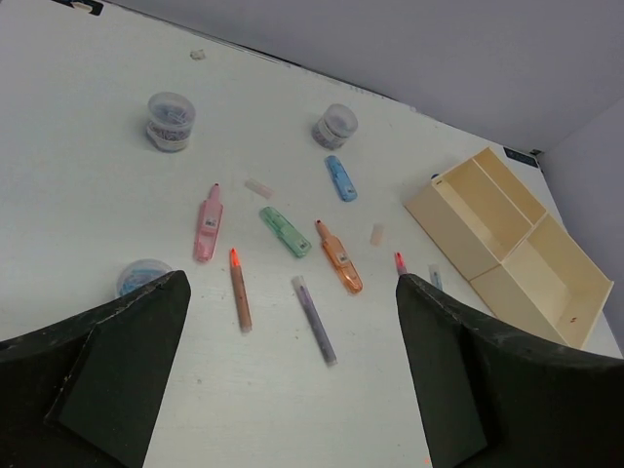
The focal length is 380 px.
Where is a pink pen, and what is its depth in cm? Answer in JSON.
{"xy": [211, 210], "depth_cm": 49.1}
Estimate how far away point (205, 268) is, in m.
0.462
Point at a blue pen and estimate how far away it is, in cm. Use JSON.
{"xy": [343, 184], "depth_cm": 61.0}
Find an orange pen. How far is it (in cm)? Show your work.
Position in the image: (330, 243)
Edge pixels: (318, 221), (357, 292)
Apparent size = sqrt((357 - 318)^2 + (292 - 221)^2) = 81 px
Physical size ≈ 11.6 cm
Depth = focal length * physical size / apparent size = 380 * 11.6 / 81 = 54.4 cm
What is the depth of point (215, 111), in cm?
59.0
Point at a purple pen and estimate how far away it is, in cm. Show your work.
Position in the image: (302, 292)
Edge pixels: (295, 277), (333, 364)
Apparent size = sqrt((333 - 295)^2 + (364 - 277)^2) = 95 px
Physical size ≈ 11.8 cm
Depth = focal length * physical size / apparent size = 380 * 11.8 / 95 = 47.2 cm
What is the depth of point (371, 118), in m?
0.746
